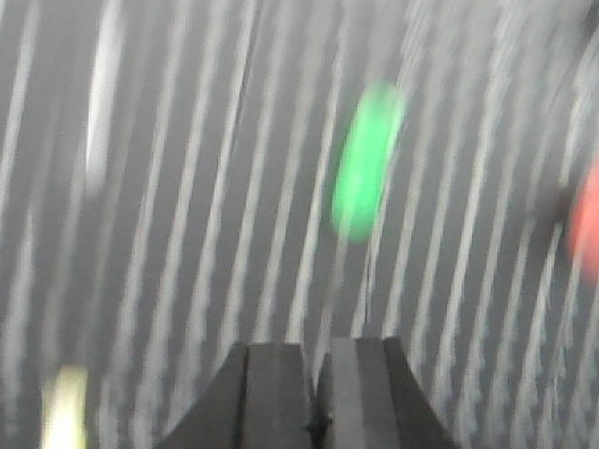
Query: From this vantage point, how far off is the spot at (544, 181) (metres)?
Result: 0.329 metres
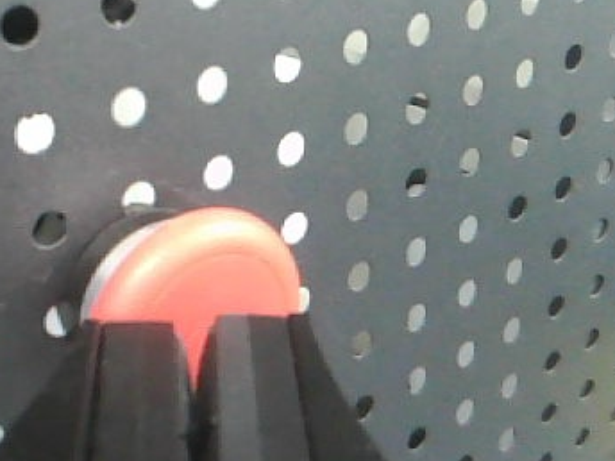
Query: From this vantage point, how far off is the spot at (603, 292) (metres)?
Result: 0.242 metres
